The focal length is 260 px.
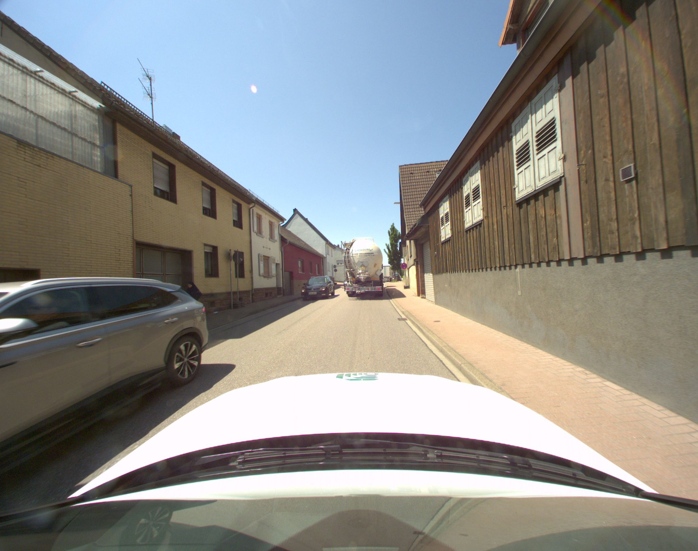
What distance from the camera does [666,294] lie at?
240 cm

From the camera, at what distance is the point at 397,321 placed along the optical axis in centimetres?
842

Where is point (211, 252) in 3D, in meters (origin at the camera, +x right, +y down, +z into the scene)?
(-6.70, -1.01, 12.29)

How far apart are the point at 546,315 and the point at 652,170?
2302 millimetres

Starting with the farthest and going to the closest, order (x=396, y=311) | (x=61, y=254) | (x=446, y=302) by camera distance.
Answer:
(x=396, y=311), (x=446, y=302), (x=61, y=254)

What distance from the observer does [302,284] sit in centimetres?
2734

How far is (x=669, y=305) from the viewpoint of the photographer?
2.36m

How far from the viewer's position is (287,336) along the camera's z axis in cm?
668

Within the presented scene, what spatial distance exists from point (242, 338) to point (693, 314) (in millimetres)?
7443

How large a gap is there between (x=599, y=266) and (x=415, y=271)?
44.9 ft

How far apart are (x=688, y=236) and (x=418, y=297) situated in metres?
13.4

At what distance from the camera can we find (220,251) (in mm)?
12636

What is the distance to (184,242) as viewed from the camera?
1009cm

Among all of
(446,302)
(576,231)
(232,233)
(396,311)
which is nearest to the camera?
(576,231)

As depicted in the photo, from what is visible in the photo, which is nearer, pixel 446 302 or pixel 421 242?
pixel 446 302

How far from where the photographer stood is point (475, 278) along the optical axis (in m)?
6.74

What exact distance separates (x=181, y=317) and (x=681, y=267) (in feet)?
18.7

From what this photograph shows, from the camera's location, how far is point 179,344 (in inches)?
148

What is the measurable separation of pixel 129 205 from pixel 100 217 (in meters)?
1.04

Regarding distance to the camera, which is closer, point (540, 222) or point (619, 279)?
point (619, 279)

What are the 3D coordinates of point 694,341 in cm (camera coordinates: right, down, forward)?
(287, 56, 220)

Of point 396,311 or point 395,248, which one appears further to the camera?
point 395,248

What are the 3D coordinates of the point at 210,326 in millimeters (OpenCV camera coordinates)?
(-2620, 943, 4767)
